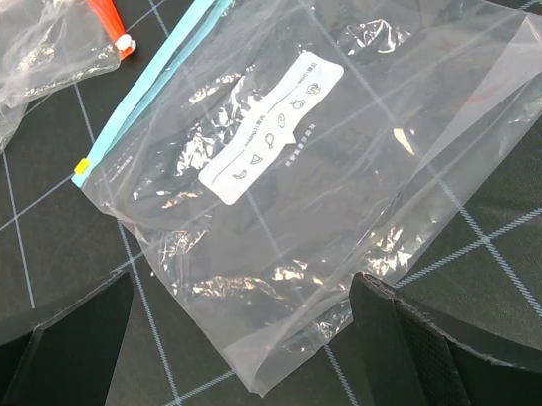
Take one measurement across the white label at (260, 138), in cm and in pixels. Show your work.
True span ≈ 12.2 cm
Edge pixels: (213, 190), (330, 63)
Span in the image = √((330 − 213)² + (190 − 63)²) = 173 px
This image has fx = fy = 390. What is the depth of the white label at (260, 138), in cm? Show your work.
Depth = focal length × true span / span in the image = 390 × 12.2 / 173 = 27.5 cm
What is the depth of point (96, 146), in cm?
33.3
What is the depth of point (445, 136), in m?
0.23
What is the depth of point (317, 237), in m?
0.24
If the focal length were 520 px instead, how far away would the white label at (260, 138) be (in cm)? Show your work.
Depth = focal length × true span / span in the image = 520 × 12.2 / 173 = 36.7 cm
